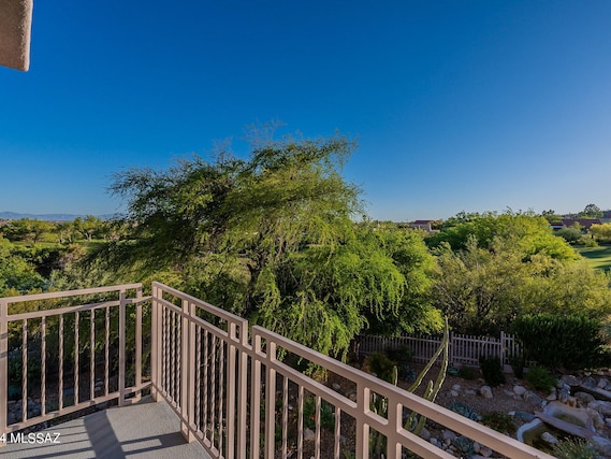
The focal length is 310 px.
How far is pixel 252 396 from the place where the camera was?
5.01ft

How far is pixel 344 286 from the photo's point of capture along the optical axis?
6.37m

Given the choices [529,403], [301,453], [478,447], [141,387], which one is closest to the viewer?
[301,453]

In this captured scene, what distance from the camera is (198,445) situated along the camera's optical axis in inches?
79.4

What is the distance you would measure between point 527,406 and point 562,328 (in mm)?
2440

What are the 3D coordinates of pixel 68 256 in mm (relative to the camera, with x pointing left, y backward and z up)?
(11652, -15403, -1311)

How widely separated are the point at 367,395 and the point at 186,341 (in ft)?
4.99

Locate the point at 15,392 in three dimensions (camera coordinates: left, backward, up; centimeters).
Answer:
(710, -770, -399)

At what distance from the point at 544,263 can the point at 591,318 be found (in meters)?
2.84

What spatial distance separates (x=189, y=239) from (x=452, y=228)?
915 inches

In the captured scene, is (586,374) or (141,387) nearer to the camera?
(141,387)

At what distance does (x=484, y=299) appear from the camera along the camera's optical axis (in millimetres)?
9525

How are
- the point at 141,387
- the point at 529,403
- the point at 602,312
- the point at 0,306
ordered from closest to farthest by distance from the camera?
the point at 0,306 < the point at 141,387 < the point at 529,403 < the point at 602,312

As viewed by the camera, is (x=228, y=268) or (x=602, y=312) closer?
(x=228, y=268)

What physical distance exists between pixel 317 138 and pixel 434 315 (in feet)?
17.7

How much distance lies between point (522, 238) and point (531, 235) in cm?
69

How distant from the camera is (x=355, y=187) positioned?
637 centimetres

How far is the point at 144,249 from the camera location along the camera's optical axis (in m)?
6.67

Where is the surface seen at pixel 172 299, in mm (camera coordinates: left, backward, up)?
(2517, -5900, -1317)

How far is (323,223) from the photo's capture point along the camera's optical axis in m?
6.16

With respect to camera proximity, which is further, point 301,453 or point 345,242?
point 345,242

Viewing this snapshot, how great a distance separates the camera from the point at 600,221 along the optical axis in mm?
27725

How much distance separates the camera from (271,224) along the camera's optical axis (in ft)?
20.5
